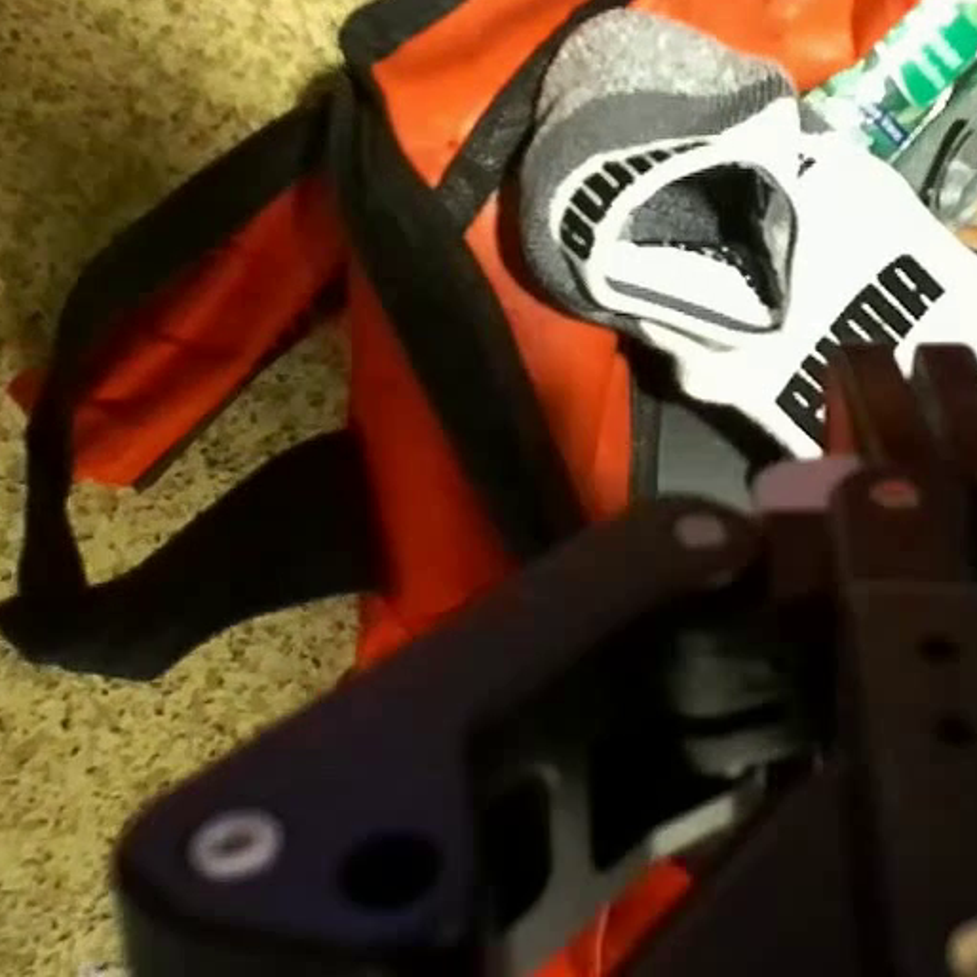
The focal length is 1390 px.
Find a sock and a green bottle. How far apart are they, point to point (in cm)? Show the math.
Sock: pixel (727, 232), depth ≈ 33.8 cm
Green bottle: pixel (888, 95), depth ≈ 34.4 cm
Gap across the image ≈ 5.3 cm
Depth gap = 34.4 - 33.8 = 0.6 cm
Distance = √(gap across the image² + depth gap²) = √(5.3² + 0.6²) = 5.3 cm
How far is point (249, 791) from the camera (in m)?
0.089
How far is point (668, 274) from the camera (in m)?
0.314
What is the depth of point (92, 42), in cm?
35.3
